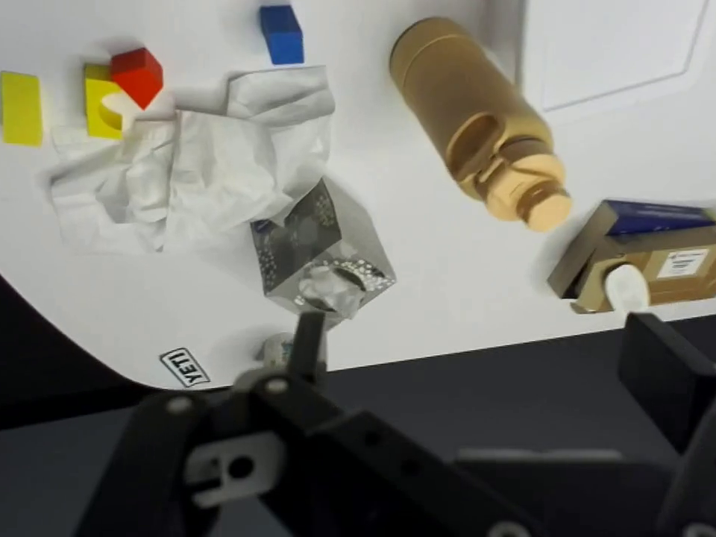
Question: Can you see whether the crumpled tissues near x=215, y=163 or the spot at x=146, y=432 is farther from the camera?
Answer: The crumpled tissues near x=215, y=163

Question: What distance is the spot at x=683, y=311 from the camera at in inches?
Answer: 46.7 in

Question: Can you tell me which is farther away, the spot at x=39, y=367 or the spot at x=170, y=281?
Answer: The spot at x=39, y=367

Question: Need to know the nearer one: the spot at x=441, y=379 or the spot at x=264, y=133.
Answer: The spot at x=264, y=133

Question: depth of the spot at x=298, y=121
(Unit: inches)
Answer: 21.9 in

